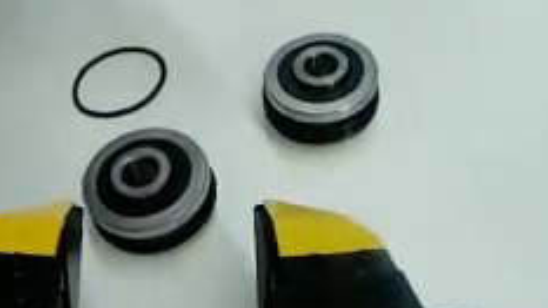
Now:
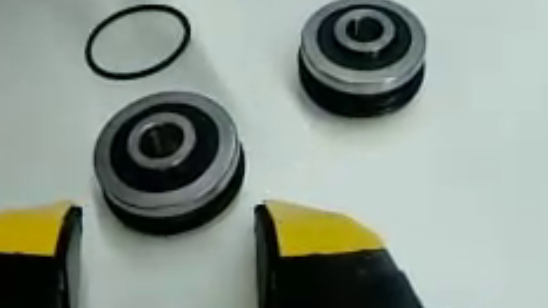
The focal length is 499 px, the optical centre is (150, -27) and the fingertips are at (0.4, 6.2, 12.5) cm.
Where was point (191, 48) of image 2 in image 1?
[166, 86]
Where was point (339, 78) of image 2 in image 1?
[299, 110]
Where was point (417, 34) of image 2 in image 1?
[370, 65]
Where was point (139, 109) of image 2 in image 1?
[121, 145]
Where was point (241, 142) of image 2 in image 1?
[212, 169]
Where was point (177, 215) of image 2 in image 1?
[158, 236]
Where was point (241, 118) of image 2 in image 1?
[212, 147]
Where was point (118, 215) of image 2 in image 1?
[106, 237]
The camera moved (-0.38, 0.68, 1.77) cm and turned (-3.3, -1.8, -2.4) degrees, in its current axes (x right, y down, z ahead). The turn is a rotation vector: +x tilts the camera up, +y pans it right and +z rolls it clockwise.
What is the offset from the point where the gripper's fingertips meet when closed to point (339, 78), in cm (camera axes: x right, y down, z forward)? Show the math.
Same point in image 1: (299, 110)
Lens distortion: too large to triangulate
Depth: about 14.2 cm
Right of the camera: about 5.8 cm
Down from the camera: about 3.2 cm
From the fingertips = (right, down, depth) - fingertips = (5.8, 3.2, 14.2) - (0.4, 6.2, 12.5) = (5.4, -3.0, 1.7) cm
Between the fingers? no
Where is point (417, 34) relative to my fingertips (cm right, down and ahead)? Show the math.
Same point in image 1: (370, 65)
Lens distortion: too large to triangulate
Depth: about 14.6 cm
Right of the camera: about 8.7 cm
Down from the camera: about 2.0 cm
From the fingertips = (right, down, depth) - fingertips = (8.7, 2.0, 14.6) - (0.4, 6.2, 12.5) = (8.3, -4.2, 2.1) cm
Between the fingers? no
